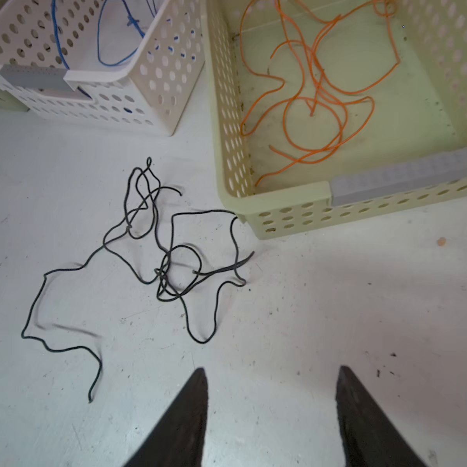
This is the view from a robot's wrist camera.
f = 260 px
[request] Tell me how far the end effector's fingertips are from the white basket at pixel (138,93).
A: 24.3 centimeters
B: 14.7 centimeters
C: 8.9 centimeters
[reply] A
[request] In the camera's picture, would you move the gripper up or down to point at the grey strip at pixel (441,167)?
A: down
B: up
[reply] B
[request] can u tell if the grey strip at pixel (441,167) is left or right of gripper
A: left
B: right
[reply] B
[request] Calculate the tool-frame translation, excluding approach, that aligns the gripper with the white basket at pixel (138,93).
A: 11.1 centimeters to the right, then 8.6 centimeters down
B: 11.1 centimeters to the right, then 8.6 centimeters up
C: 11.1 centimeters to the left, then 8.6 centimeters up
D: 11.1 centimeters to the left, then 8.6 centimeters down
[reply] C
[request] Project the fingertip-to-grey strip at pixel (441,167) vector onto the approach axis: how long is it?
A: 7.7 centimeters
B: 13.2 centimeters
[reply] A
